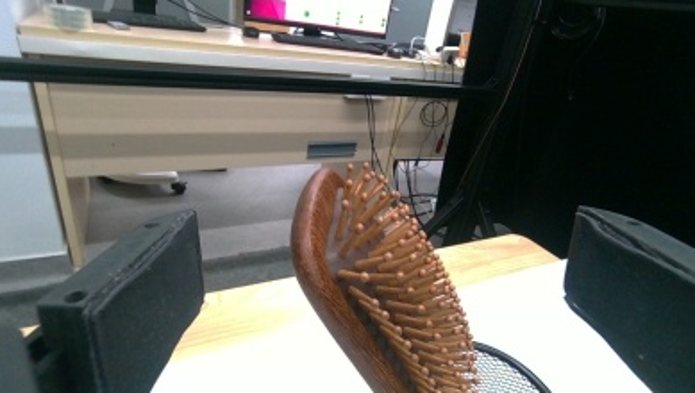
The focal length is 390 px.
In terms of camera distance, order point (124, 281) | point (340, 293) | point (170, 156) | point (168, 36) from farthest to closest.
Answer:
point (170, 156)
point (168, 36)
point (340, 293)
point (124, 281)

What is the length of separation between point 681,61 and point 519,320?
3.523ft

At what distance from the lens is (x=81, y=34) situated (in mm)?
986

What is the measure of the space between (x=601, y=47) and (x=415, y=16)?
3.802 meters

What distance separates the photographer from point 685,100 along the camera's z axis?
1054 millimetres

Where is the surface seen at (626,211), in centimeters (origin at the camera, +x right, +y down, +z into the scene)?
(87.3, 4.8, 121.2)

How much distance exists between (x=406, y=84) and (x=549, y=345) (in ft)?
2.973

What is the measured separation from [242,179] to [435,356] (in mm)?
1949

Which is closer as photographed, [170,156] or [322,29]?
[170,156]

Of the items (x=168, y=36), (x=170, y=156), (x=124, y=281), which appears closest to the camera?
(x=124, y=281)

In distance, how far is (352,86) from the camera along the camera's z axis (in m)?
1.071

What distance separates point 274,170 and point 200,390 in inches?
75.04

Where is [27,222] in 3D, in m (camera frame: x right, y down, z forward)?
(-0.935, 0.076, 1.108)

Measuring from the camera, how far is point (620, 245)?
7.8cm

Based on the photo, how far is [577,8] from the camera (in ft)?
4.013

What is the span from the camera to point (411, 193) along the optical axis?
1.956m

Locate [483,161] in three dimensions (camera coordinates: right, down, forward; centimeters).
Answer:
(48.1, -12.3, 137.8)

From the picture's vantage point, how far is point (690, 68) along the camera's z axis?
103.2 cm

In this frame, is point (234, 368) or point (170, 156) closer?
point (234, 368)

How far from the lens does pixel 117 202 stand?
5.330 feet

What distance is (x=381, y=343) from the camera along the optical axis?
135 mm

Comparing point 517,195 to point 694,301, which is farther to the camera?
point 517,195

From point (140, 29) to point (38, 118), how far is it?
39.2cm
